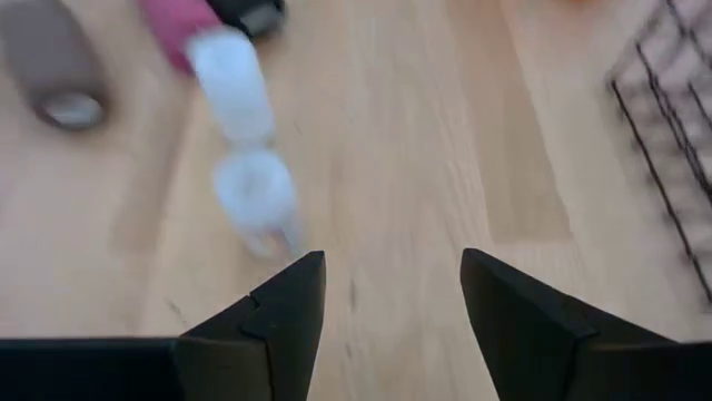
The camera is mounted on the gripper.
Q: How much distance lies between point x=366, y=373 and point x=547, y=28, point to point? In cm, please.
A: about 27.9cm
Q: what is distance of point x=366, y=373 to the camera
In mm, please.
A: about 168mm
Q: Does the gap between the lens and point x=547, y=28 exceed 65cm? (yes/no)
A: no
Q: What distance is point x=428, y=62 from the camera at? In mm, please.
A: about 256mm
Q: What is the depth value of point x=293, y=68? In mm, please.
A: about 251mm
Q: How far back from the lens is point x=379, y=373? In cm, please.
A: about 16.8cm
